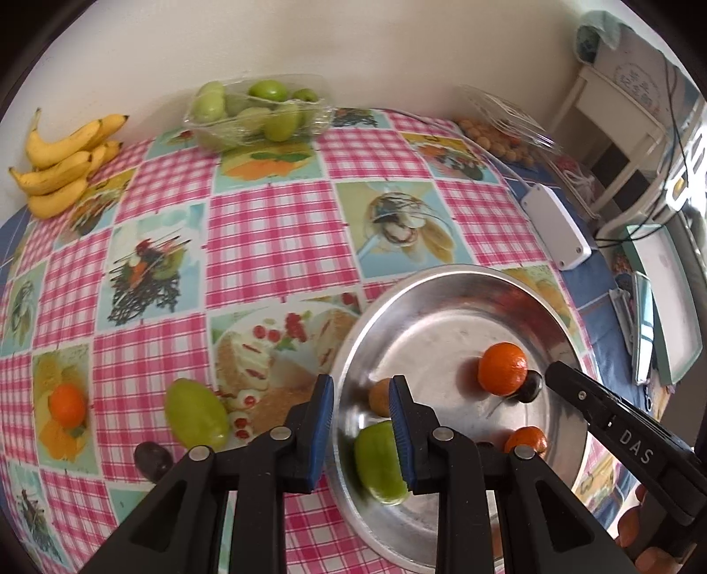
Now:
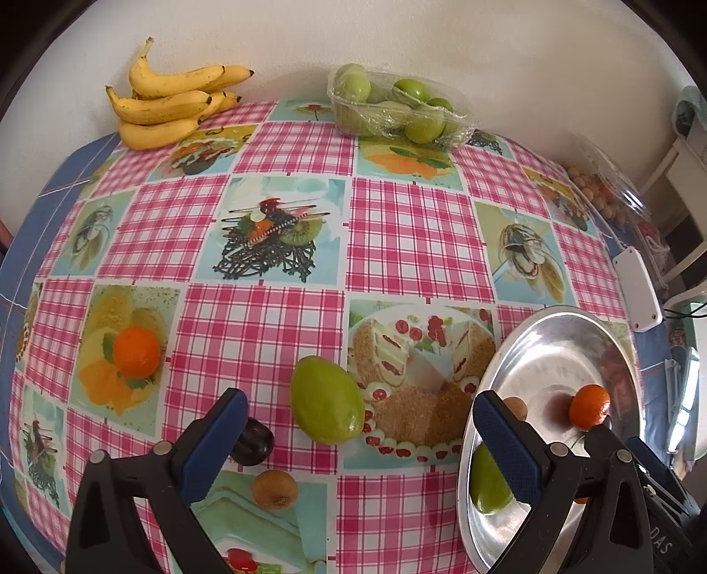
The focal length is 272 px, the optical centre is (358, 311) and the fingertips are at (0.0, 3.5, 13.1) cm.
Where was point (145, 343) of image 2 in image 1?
[69, 397]
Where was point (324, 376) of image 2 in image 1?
[182, 395]
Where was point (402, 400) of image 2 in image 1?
[272, 402]
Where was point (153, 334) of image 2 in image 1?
[76, 387]
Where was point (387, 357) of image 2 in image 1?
[250, 364]
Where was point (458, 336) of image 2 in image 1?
[320, 327]
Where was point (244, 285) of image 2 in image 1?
[130, 327]
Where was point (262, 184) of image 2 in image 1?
[137, 228]
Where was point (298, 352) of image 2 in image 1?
[177, 377]
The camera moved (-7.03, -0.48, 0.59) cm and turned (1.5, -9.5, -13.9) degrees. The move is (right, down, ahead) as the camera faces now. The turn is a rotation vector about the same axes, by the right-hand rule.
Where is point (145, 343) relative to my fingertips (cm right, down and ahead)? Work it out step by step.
Match in image 1: (69, 397)
Lens distortion: too large to triangulate
Depth by eye ≈ 13.4 cm
Right of the camera ≈ -13.7 cm
Down from the camera ≈ 2.1 cm
From the fingertips = (right, down, depth) - fingertips = (-13.7, 2.1, 13.4) - (0.0, 3.5, 13.1) = (-13.7, -1.4, 0.3) cm
Between the fingers? no
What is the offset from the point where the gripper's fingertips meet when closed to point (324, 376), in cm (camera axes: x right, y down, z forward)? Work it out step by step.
Match in image 1: (182, 395)
Lens distortion: too large to triangulate
Depth by eye ≈ 13.6 cm
Right of the camera ≈ -1.8 cm
Down from the camera ≈ 3.4 cm
From the fingertips = (right, down, depth) - fingertips = (-1.8, 3.4, 13.6) - (0.0, 3.5, 13.1) = (-1.8, -0.1, 0.5) cm
Between the fingers? maybe
